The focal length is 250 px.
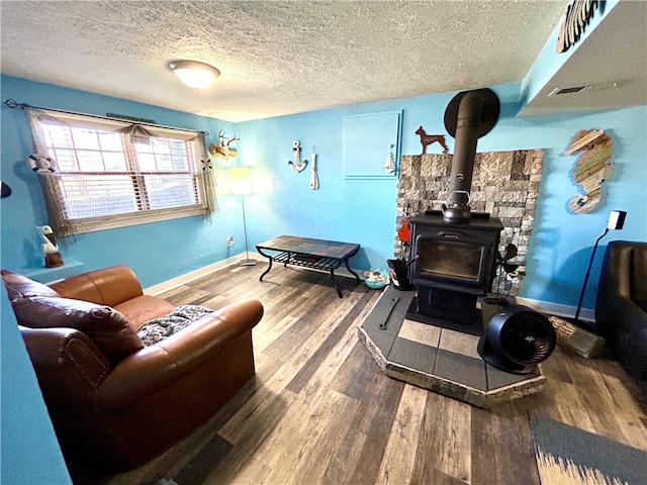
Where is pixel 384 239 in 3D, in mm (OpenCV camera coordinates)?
(772, -32, 3215)

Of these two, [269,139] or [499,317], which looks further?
[269,139]

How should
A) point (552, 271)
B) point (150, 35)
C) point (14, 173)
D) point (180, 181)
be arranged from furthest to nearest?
1. point (180, 181)
2. point (552, 271)
3. point (14, 173)
4. point (150, 35)

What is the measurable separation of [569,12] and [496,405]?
7.05 ft

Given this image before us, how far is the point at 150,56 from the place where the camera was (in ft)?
5.71

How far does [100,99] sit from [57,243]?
145 cm

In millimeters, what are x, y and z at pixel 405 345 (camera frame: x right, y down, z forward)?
(629, 784, 1945)

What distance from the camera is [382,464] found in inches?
50.2

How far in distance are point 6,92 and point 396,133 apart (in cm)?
344

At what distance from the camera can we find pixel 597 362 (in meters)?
1.93

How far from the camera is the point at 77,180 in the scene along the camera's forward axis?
96.0 inches

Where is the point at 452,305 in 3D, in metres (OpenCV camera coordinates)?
(1.08, 0.53, 2.14)

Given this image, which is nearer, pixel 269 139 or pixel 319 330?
pixel 319 330

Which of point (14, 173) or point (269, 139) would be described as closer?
point (14, 173)

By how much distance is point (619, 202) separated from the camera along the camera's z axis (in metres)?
2.21

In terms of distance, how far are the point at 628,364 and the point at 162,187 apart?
4584 millimetres

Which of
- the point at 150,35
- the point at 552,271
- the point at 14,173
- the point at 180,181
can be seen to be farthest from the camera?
the point at 180,181

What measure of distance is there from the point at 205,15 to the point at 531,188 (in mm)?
2897

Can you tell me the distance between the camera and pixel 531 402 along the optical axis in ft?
5.28

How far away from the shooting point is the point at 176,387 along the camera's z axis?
50.8 inches

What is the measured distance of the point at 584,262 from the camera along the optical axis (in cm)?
239

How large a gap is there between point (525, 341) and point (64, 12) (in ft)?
10.5

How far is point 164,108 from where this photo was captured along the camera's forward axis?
304 cm
